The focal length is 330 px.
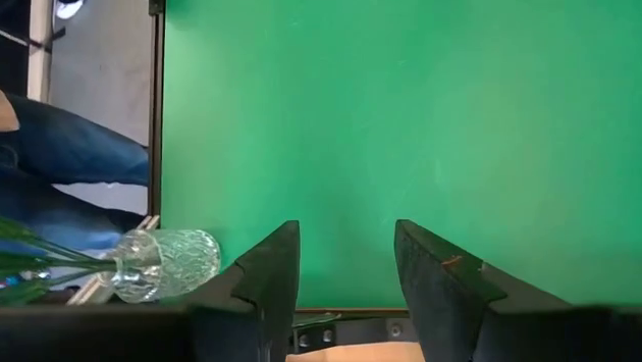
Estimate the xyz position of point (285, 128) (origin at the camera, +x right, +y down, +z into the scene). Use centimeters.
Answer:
(-3.7, -5.5, 35.0)

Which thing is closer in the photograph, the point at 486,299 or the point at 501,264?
the point at 486,299

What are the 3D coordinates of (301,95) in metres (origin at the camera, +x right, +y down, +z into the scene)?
(-0.021, -0.091, 0.349)

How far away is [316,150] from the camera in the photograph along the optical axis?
334mm

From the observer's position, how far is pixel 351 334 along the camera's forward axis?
24.6 centimetres

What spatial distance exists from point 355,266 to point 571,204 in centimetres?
17.9

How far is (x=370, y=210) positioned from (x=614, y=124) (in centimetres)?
20.0

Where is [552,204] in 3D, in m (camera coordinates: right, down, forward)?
(0.181, 0.018, 0.257)

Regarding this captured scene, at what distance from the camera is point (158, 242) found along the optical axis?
0.297 m

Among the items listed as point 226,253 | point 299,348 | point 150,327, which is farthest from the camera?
point 226,253

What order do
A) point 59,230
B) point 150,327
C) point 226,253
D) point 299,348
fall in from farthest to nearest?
point 59,230, point 226,253, point 299,348, point 150,327

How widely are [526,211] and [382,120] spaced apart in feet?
0.469

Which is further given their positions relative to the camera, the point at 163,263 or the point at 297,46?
the point at 297,46

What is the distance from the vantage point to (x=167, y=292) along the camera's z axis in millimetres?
295

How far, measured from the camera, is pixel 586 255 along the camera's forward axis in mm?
245

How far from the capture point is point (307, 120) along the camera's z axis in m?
0.342

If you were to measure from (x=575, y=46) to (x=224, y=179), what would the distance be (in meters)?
0.347

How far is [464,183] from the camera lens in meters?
0.282

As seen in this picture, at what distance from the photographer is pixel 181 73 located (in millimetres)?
414

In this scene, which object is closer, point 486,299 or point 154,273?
point 486,299

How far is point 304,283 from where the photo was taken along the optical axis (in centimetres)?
31.6

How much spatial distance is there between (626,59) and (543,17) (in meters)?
0.069

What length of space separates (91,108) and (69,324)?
2023mm
